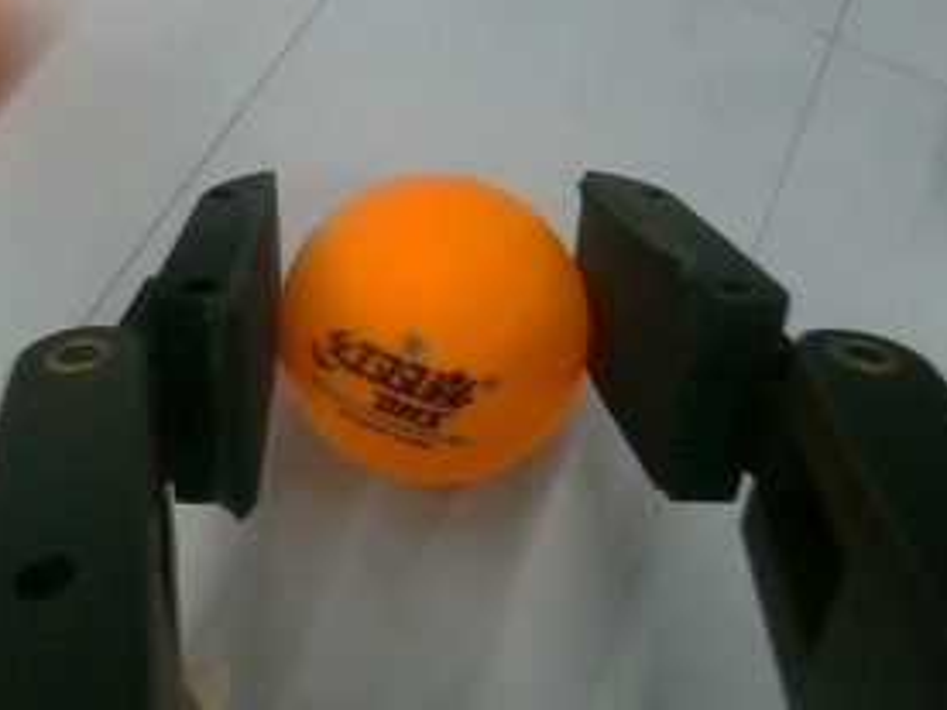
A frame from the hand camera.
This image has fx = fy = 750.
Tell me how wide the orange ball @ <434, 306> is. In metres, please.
About 0.036 m.

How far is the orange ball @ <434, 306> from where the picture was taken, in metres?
About 0.081 m.

